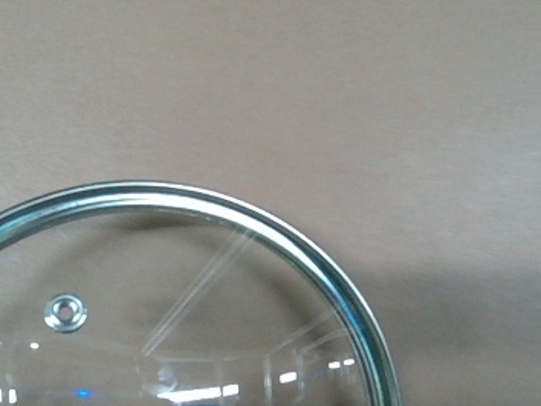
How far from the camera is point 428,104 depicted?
0.234m

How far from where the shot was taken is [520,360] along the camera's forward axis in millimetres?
229

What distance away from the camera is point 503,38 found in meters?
0.240

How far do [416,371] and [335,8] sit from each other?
141mm

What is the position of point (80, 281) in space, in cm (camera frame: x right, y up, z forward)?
(-6.8, -2.8, 20.8)

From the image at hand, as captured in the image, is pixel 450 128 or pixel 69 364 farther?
pixel 450 128

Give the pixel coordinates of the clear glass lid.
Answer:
[116, 351]

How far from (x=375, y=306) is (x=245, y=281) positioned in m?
0.050

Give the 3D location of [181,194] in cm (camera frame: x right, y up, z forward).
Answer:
(-3.1, 0.3, 20.4)

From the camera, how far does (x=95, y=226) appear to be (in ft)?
0.690

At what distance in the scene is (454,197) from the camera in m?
0.232

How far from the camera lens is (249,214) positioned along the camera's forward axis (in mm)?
208

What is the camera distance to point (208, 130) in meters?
0.221

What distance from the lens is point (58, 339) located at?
206mm

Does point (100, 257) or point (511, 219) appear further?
point (511, 219)

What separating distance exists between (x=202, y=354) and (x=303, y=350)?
0.125ft

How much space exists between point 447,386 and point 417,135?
3.83 inches

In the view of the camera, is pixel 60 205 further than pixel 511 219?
No
